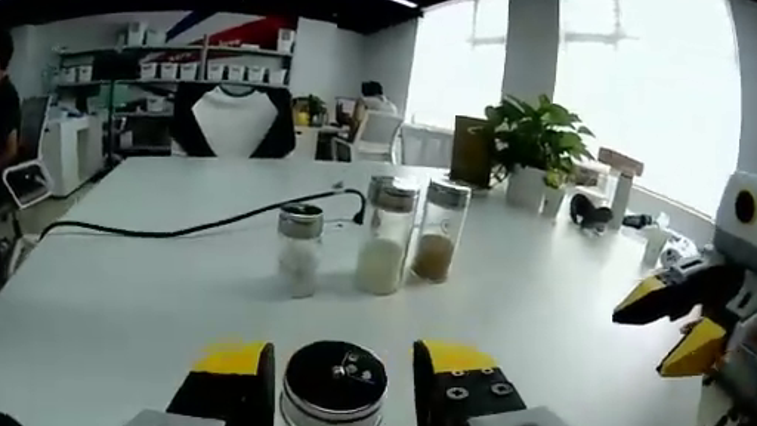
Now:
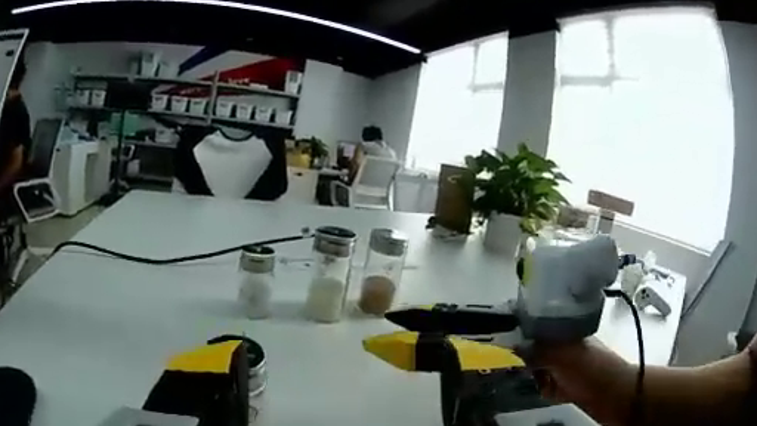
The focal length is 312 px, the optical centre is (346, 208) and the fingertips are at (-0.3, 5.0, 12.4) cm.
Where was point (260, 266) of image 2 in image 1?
[307, 230]
